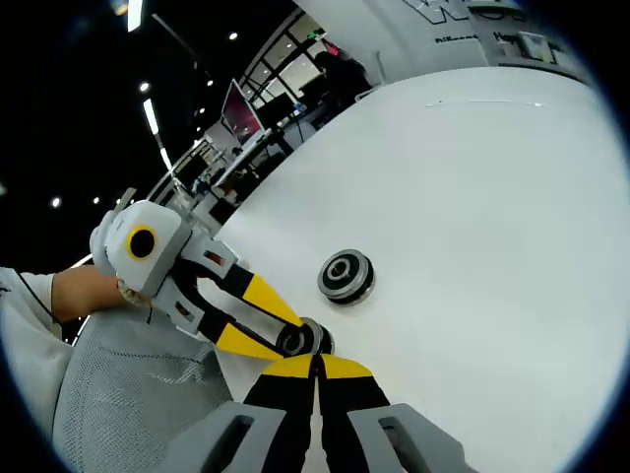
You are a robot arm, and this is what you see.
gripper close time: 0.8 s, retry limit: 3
**So how far away from us is point (285, 114) in this picture? Reply in plain English.**
From the lens, point (285, 114) is about 198.5 centimeters away.

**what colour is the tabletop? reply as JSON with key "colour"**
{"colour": "white"}

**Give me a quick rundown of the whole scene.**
A fisheye view over a white table, with a gripper at the bottom edge and a second, hand-held-looking one coming in from the left. Two round wheel-like parts are on or just above the table. Behind it is an office-like space with desks, a monitor and ceiling lights.

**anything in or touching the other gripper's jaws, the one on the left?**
Yes, it has a small round black and silver wheel-like part between its yellow-tipped fingers.

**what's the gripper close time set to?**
The gripper close time is 0.8 s.

**Tell me how far into the scene point (479, 137) sits, measured from the camera. Reply in plain English.**
The distance from the camera to point (479, 137) is 16.6 centimeters.

**I'd like the distance from the camera to point (495, 267). Reply in plain English.**
The distance from the camera to point (495, 267) is 9.7 centimeters.

